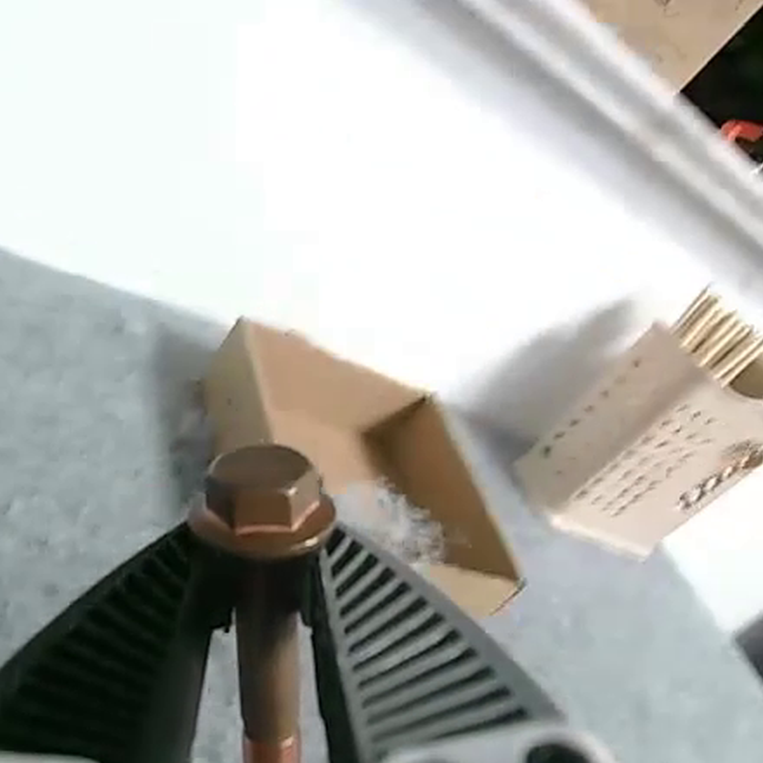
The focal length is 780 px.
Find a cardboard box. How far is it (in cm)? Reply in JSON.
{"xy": [366, 427], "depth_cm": 51.9}
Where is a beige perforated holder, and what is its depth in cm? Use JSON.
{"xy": [659, 437], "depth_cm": 55.1}
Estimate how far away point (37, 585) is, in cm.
30.0
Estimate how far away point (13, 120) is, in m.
0.400
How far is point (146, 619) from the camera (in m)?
0.101
